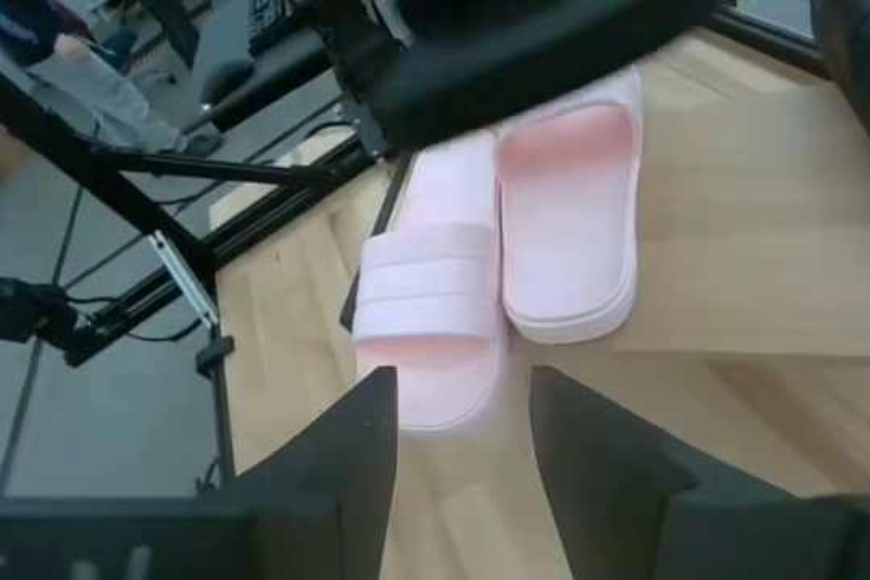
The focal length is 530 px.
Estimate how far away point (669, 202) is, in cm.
33.9
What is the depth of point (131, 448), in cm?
200.9
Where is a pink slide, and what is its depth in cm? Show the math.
Location: (571, 144)
Edge pixels: (503, 205), (635, 205)
Span in the image = 635 - 503 = 132 px
Real span ≈ 8.4 cm
Distance = focal length · real span / span in the image = 530 · 8.4 / 132 = 33.7 cm
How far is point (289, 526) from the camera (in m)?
0.04
